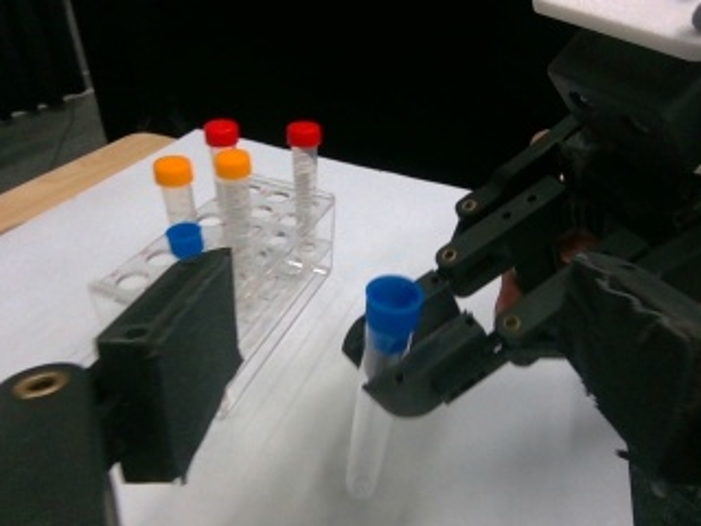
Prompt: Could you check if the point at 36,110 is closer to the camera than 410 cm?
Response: yes

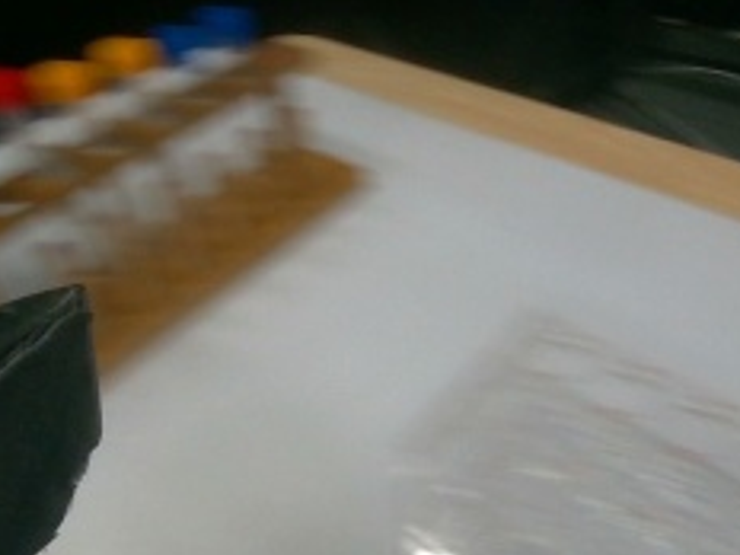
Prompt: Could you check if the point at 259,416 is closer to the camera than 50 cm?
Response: yes

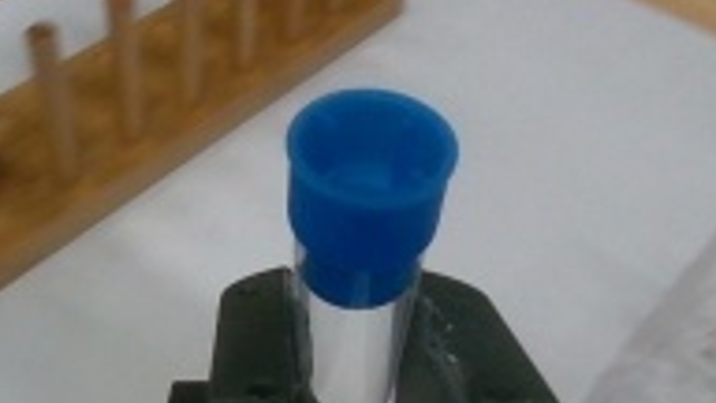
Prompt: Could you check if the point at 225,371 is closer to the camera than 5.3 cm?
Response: no

